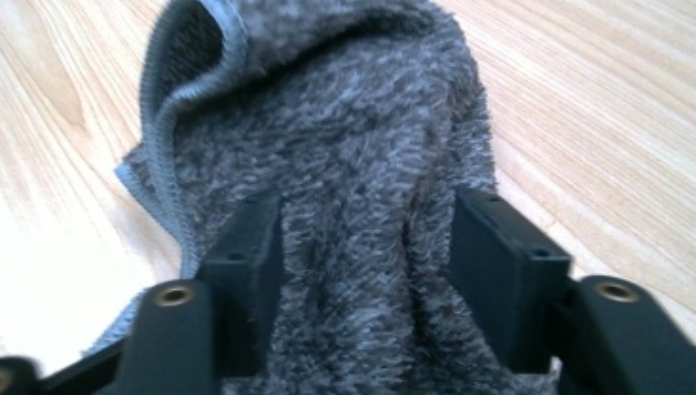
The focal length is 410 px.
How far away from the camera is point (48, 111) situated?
7.25 inches

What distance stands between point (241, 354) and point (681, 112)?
0.23 m

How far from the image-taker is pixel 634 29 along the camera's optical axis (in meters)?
0.23

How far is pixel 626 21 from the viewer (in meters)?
0.23

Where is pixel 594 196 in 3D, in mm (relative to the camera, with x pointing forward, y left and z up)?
(171, -100, 0)

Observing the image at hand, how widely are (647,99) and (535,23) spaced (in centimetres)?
6.8

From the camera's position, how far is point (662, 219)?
167 millimetres

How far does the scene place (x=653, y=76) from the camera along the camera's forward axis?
207 mm

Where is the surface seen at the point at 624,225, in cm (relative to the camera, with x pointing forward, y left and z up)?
(16.5, -10.8, -1.1)

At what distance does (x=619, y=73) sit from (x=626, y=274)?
0.361 ft

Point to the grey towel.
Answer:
(349, 133)

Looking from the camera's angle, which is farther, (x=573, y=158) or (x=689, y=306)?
(x=573, y=158)

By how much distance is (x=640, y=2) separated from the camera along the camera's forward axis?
0.781ft

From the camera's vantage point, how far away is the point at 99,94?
0.625 feet

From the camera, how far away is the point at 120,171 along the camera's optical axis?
0.443ft

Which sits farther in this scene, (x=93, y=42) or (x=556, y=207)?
(x=93, y=42)

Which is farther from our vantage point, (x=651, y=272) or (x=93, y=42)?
(x=93, y=42)

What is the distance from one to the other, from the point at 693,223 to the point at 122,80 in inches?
10.09
